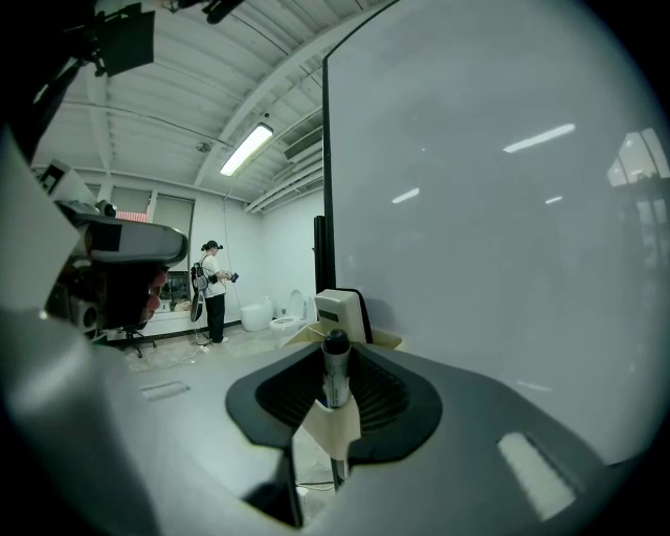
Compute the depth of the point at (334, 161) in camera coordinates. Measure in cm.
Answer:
24.3
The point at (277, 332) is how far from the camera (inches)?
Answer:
69.6
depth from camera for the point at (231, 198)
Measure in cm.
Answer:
297.2
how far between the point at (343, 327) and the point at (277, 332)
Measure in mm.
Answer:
1924
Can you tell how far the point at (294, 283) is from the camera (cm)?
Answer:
292.0
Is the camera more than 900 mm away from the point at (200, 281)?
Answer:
Yep
